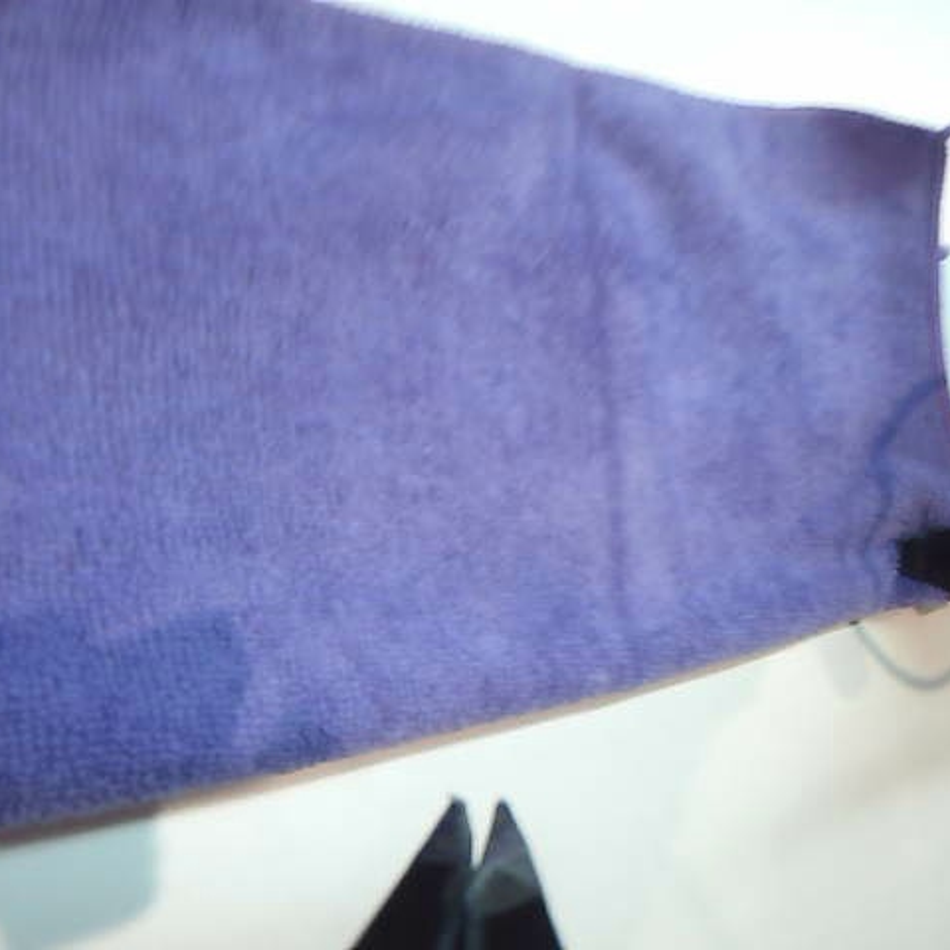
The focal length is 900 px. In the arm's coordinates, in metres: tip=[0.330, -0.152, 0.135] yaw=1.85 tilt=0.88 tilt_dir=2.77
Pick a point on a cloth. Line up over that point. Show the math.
Cloth: at (396, 380)
Spot straight below the gripper: (215, 732)
Error right in the image ≈ 0.032 m
Error up in the image ≈ 0.074 m
Image right, in the arm's axes = (cos(yaw), sin(yaw)) = (cos(1.85), sin(1.85)) = (-0.276, 0.961)
Image up, in the arm's axes = (-sin(yaw), cos(yaw)) = (-0.961, -0.276)
Move = error right * image right + error up * image up = 0.032 * (-0.276, 0.961) + 0.074 * (-0.961, -0.276) = (-0.080, 0.010) m
New position = tip + move = (0.330, -0.152) + (-0.080, 0.010) = (0.250, -0.142) m
Length of the move = sqrt((-0.080)^2 + 0.010^2) = 0.081 m
Already lined up (within 0.02 m)? 0.081 >= 0.02, so no
